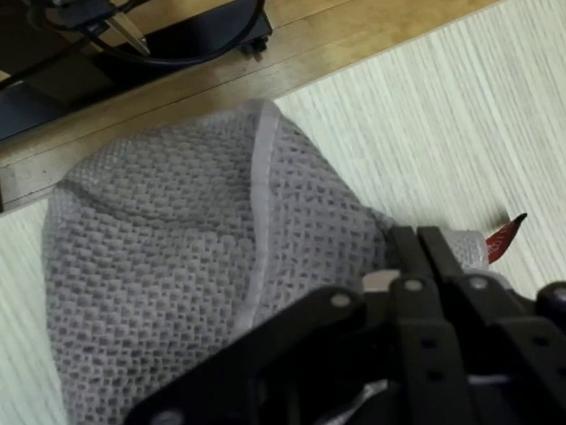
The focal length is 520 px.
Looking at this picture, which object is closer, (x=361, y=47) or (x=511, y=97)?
(x=511, y=97)

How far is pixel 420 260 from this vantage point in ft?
0.470

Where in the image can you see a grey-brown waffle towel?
(158, 262)

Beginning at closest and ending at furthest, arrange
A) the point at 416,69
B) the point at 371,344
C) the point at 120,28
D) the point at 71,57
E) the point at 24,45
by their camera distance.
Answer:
the point at 371,344
the point at 416,69
the point at 120,28
the point at 24,45
the point at 71,57

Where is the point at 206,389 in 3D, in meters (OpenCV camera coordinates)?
(-0.013, 0.031, 0.093)

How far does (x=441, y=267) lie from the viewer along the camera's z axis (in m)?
0.138

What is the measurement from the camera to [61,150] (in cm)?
93.3

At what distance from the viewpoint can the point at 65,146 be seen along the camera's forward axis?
3.061ft

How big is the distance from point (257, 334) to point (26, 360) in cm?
17.7

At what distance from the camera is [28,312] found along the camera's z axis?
0.241m

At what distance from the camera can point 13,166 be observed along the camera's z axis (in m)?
0.926

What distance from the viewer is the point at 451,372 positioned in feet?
0.281

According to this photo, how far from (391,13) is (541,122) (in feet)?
2.581

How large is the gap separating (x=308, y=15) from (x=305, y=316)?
0.929 m

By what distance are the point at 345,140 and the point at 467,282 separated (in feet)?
0.449

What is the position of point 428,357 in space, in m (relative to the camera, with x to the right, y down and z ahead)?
(0.025, 0.025, 0.090)

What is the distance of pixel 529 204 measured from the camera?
26.5 centimetres

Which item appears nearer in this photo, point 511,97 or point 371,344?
point 371,344
